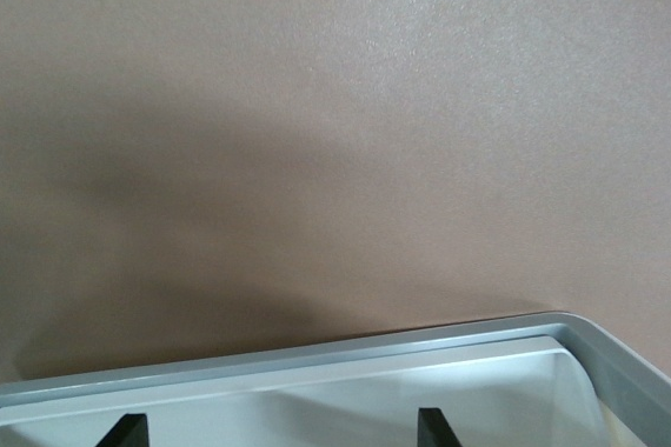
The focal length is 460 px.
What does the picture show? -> A plain brownish surface with a shadow on it, next to a pale, tray-like object with a grey rim and rounded corner, with two dark gripper tips at the bottom edge.
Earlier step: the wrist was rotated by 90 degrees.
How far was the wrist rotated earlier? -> 90 degrees
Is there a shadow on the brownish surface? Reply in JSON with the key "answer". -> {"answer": "yes"}
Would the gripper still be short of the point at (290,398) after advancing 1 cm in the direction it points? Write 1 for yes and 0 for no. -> 1
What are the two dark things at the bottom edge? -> They look like the tips of the gripper's fingers.
